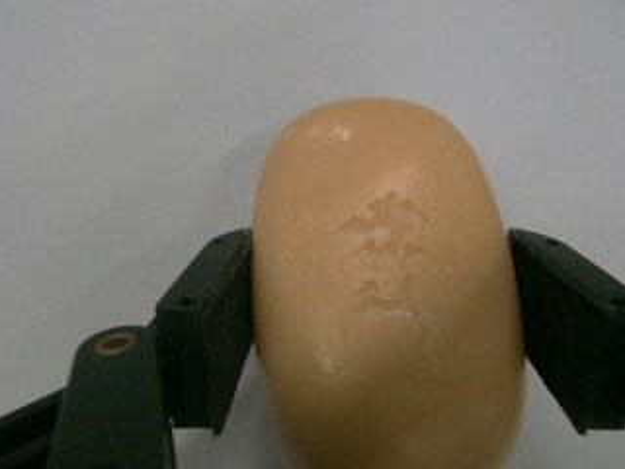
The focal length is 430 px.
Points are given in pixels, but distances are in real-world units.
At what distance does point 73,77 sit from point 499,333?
0.154 metres

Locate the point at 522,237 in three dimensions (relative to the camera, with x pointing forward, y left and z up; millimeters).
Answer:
(90, -46, -1)

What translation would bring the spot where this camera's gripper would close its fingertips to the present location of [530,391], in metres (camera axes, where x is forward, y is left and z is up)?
(0.002, -0.045, -0.036)

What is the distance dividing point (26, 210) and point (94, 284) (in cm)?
3.3

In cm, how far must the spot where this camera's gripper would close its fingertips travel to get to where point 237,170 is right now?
5.4

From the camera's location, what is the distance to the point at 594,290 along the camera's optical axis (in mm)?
69

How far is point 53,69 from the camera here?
0.489 ft

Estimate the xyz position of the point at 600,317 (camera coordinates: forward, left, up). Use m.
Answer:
(0.065, -0.046, -0.013)

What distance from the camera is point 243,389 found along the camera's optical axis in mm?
105

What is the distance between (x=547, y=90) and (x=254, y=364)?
0.136m

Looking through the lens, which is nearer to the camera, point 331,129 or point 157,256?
point 331,129

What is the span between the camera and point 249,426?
0.368 feet

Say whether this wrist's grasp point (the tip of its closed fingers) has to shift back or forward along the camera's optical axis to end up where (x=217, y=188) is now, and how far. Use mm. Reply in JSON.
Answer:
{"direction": "forward", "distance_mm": 22}

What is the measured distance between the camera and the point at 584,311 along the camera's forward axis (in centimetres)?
6.8

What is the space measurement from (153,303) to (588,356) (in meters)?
0.107

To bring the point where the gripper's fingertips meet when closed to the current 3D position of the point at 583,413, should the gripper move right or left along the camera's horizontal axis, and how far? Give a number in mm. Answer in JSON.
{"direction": "right", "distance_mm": 30}

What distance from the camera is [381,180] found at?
0.087 metres

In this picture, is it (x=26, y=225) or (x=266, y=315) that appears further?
(x=26, y=225)

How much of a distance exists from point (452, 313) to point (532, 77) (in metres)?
0.114

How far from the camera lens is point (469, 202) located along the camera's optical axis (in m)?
0.088

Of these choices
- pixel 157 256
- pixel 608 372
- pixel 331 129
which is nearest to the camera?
pixel 608 372

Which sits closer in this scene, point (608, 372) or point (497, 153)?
point (608, 372)

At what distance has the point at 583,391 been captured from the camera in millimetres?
69

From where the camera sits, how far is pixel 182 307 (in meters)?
0.068

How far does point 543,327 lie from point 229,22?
0.471ft

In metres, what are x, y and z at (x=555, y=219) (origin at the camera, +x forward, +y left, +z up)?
(0.131, -0.078, 0.005)

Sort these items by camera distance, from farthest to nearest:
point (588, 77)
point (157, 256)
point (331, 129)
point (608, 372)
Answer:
1. point (588, 77)
2. point (157, 256)
3. point (331, 129)
4. point (608, 372)
